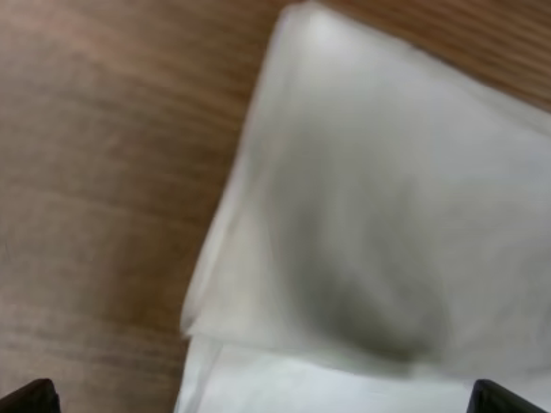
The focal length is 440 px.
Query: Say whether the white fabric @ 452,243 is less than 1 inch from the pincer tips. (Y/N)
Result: N
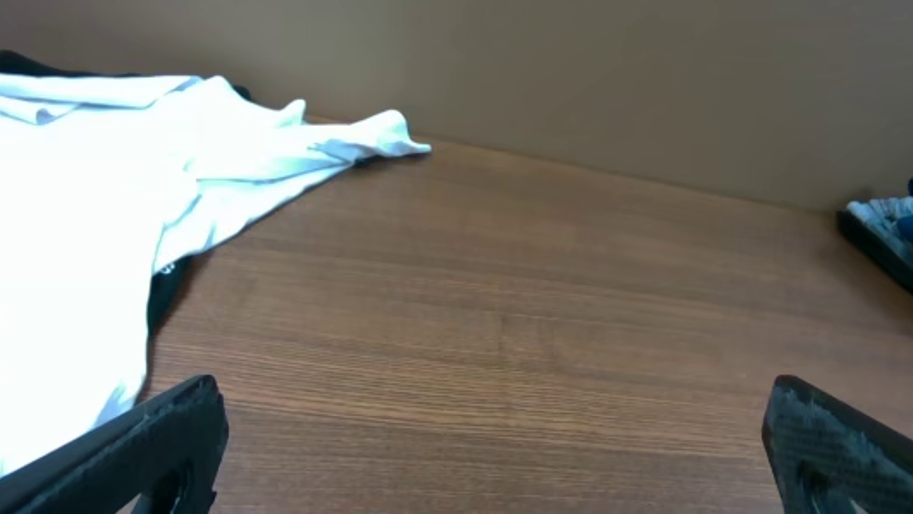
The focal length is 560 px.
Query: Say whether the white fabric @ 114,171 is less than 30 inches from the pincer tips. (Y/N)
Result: Y
